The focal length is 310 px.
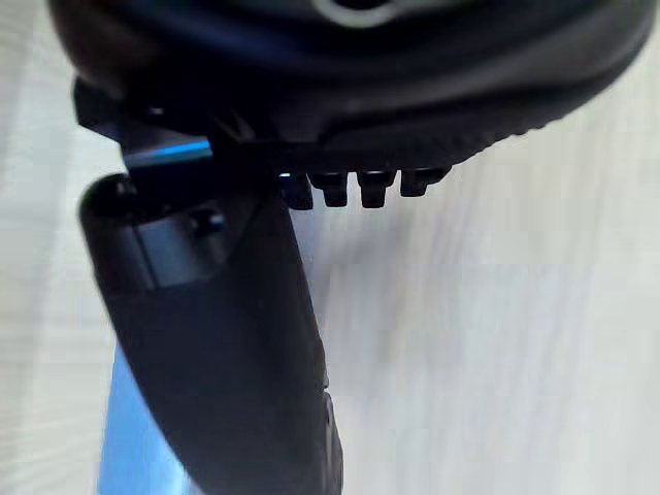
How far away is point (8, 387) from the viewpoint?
0.737ft

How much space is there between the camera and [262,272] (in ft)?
0.192

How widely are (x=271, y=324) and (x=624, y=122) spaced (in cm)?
17.4

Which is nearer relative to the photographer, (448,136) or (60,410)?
(448,136)

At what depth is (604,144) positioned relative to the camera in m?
0.139

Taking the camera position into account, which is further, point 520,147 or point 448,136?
point 520,147

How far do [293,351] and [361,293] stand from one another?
0.195 meters

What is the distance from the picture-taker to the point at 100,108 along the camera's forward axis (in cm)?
5.0

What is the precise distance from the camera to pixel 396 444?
205 mm

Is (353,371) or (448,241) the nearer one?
(448,241)

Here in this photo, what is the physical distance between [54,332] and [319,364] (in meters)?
0.269

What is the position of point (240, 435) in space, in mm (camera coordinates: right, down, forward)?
(-20, 39, 66)

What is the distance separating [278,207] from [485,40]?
4.4 cm

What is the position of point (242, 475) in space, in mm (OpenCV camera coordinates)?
(-21, 52, 71)

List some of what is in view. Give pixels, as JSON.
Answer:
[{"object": "folder", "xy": [128, 433]}]

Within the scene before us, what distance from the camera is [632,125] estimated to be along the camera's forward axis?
13.3 centimetres

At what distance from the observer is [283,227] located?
0.066 m

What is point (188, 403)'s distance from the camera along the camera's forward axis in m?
0.061
